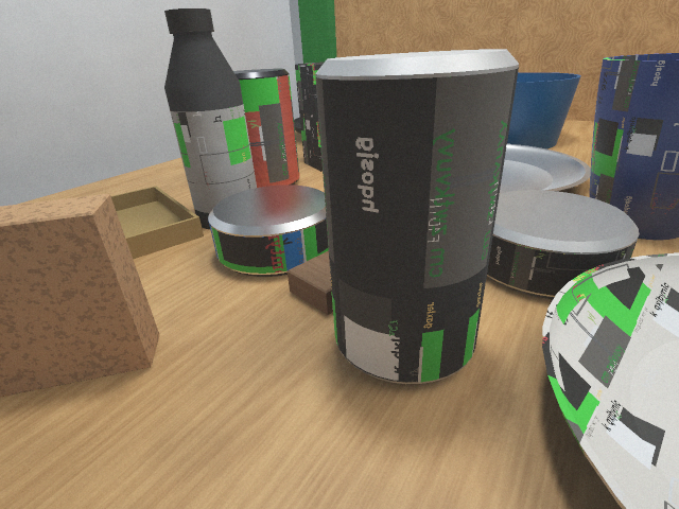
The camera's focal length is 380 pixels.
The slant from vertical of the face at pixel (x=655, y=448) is 89 degrees.
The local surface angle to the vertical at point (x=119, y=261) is 0 degrees.
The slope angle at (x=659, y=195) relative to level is 80 degrees.
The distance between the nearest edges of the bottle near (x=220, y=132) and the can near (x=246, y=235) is 1.3 centimetres.
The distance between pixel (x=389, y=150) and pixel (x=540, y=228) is 13.1 centimetres.
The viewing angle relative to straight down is 62 degrees.
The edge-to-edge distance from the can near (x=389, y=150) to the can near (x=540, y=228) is 3.7 centimetres.
